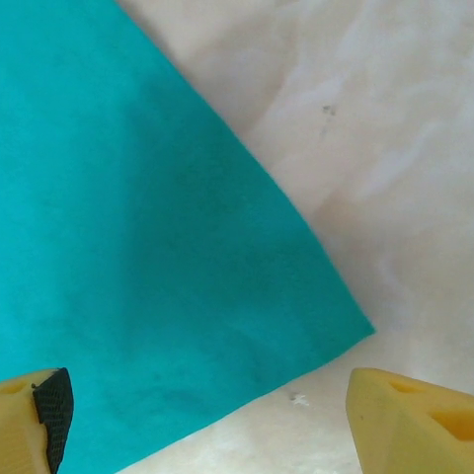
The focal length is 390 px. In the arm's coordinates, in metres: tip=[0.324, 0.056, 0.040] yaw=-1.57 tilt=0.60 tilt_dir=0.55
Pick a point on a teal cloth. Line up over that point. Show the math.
Teal cloth: pixel (86, 226)
Spot straight below the gripper: (242, 357)
Gap right in the picture: about -0.058 m
Gap up in the picture: about 0.044 m
Picture right, in the arm's axes = (cos(yaw), sin(yaw)) = (cos(-1.57), sin(-1.57)) = (0.001, -1.000)
Picture up, in the arm's axes = (-sin(yaw), cos(yaw)) = (1.000, 0.001)
Move = gap right * picture right + gap up * picture up = -0.058 * (0.001, -1.000) + 0.044 * (1.000, 0.001) = (0.044, 0.058) m
Target = tip + move = (0.324, 0.056) + (0.044, 0.058) = (0.368, 0.114) m
Distance to move = sqrt(0.044^2 + 0.058^2) = 0.073 m
Lined up before the move (within 0.02 m)? 0.073 >= 0.02, so no
